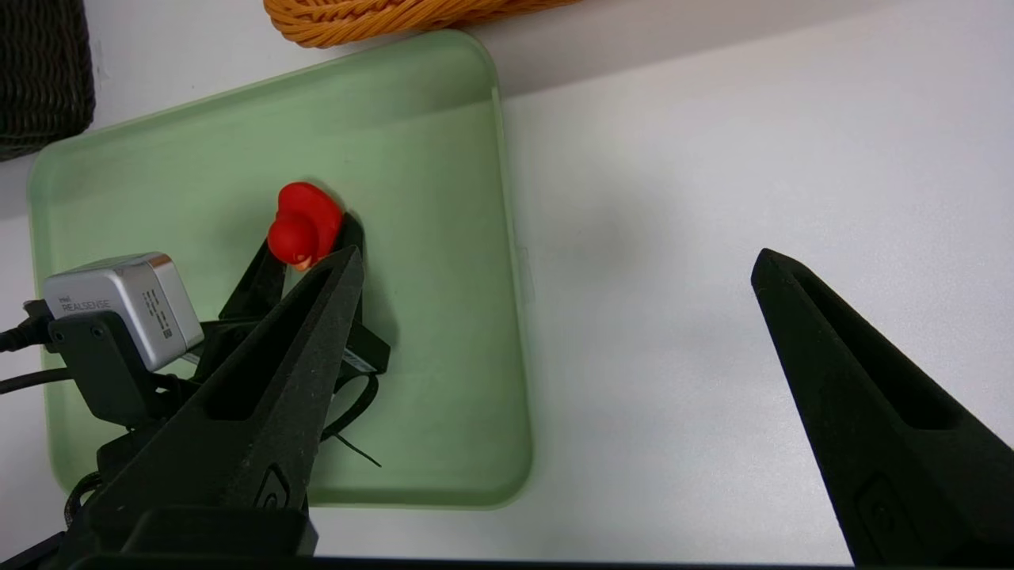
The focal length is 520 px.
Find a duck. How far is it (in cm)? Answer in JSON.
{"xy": [303, 224], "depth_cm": 28.7}
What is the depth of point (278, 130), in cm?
33.8
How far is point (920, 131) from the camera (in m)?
0.235
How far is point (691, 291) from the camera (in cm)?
26.4
